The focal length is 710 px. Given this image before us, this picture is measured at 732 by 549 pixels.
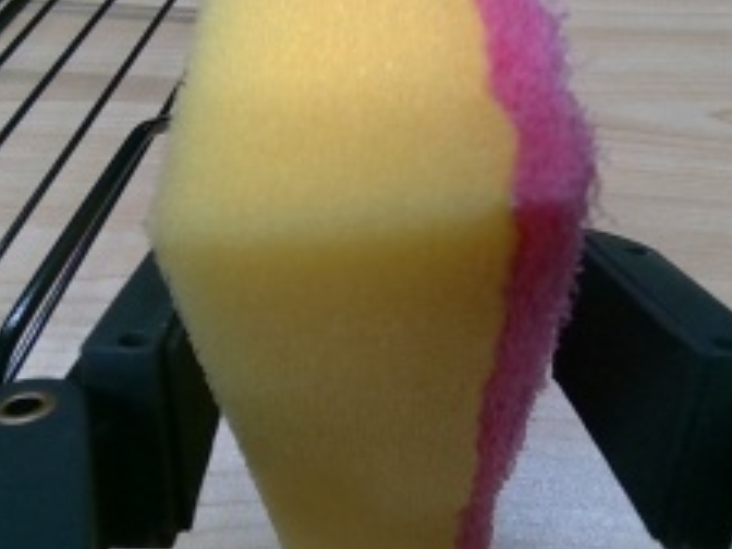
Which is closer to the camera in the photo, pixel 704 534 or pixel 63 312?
pixel 704 534

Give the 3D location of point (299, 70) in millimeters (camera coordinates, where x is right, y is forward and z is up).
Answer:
(-5, 53, 15)

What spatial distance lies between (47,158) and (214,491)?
122mm

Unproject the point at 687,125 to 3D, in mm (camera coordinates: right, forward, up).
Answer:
(92, 205, 43)

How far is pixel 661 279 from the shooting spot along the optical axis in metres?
0.088

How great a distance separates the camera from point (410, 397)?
0.210 ft

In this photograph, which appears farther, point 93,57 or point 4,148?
point 93,57

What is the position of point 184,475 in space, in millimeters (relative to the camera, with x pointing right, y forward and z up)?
(-20, 79, -22)

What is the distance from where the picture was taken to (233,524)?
143 mm

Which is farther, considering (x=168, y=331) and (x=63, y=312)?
(x=63, y=312)

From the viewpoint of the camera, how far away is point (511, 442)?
73mm

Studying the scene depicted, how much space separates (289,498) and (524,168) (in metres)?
0.055

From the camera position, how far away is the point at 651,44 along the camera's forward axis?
228mm

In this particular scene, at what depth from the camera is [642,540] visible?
138mm

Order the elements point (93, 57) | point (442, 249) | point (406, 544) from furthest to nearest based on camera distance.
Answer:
point (93, 57), point (406, 544), point (442, 249)

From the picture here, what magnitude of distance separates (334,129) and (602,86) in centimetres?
18.9

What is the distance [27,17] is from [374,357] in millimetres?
260

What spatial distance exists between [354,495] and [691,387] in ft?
0.127

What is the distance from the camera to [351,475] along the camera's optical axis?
0.079 meters

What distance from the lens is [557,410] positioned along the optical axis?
155 mm

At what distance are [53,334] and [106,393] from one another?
0.368ft

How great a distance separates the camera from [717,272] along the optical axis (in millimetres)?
174

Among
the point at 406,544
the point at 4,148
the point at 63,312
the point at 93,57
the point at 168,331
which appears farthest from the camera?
the point at 93,57
